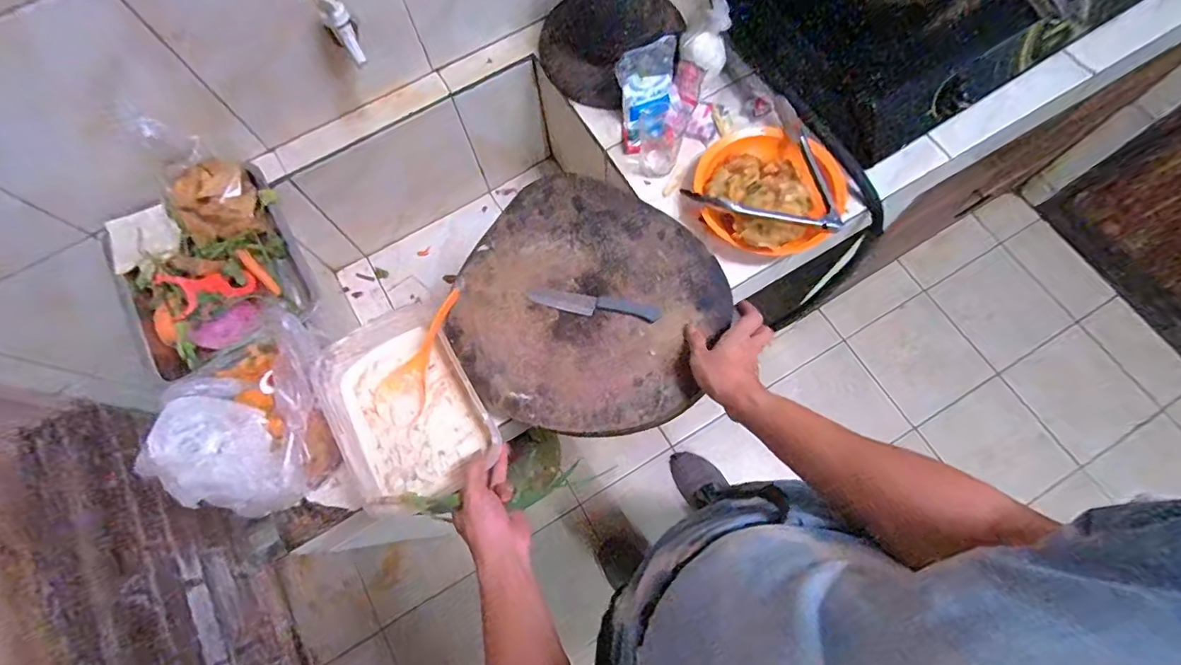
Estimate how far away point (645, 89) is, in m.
0.769
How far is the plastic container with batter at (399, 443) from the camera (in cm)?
66.0
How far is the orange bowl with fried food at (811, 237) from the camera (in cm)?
73.2
